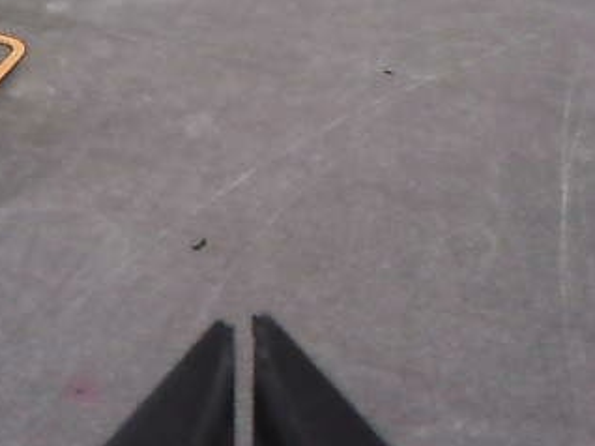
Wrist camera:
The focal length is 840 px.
The real-world distance between the spot at pixel 51,439 and the spot at pixel 120,390 is approximately 2.5cm.
The estimated depth of the spot at pixel 521,152 from the camera is 40.2cm.
The range from the camera to the spot at pixel 418,390 is 27.8cm.
From the lens, the spot at pixel 120,390 is about 25.8cm away.
The direct distance between the spot at pixel 554,366 and the spot at pixel 521,152 works out to 13.4cm.
The camera sees the spot at pixel 143,426 at a depth of 9.2cm.
Checking the spot at pixel 554,366 against the spot at pixel 51,439, the one with less depth is the spot at pixel 51,439.
